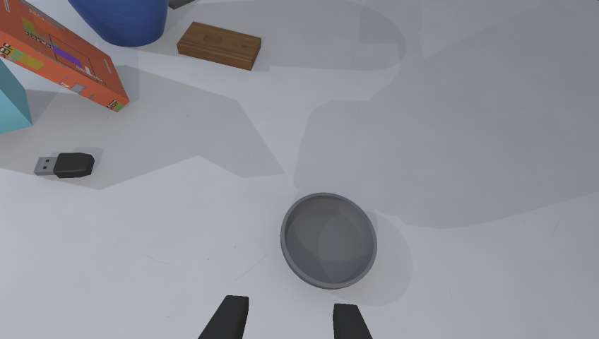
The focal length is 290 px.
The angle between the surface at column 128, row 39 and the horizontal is 69 deg.
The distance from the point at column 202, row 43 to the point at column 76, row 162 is 0.15 m.
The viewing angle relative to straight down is 35 deg.
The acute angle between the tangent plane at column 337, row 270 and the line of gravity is 90 deg.
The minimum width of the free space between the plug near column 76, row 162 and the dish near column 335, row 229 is 0.13 m.
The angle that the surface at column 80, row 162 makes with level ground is 8 deg.
